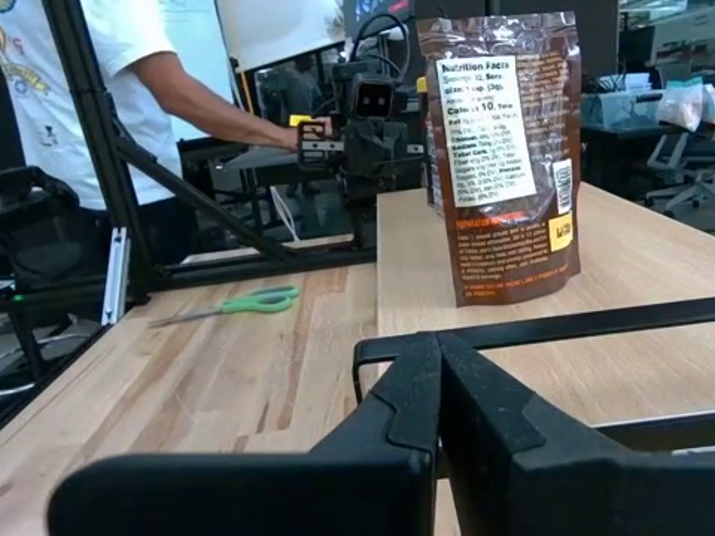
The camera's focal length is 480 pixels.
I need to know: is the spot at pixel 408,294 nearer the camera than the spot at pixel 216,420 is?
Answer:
yep
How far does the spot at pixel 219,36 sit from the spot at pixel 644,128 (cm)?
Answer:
The direct distance between the spot at pixel 644,128 and the spot at pixel 219,36 works out to 235.3 centimeters.
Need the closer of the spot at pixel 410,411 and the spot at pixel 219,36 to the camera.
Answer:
Weighing the spot at pixel 410,411 against the spot at pixel 219,36 for camera distance, the nearer is the spot at pixel 410,411.
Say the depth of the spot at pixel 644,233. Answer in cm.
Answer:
The distance from the camera to the spot at pixel 644,233 is 28.6 centimeters.
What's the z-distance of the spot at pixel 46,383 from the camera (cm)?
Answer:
The camera depth at the spot at pixel 46,383 is 53.5 centimeters.
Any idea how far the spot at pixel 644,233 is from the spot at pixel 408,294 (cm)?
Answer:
The distance separating the spot at pixel 644,233 and the spot at pixel 408,294 is roughly 15.8 centimeters.
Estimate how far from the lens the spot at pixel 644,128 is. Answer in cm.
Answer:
The estimated depth of the spot at pixel 644,128 from the camera is 209.4 centimeters.
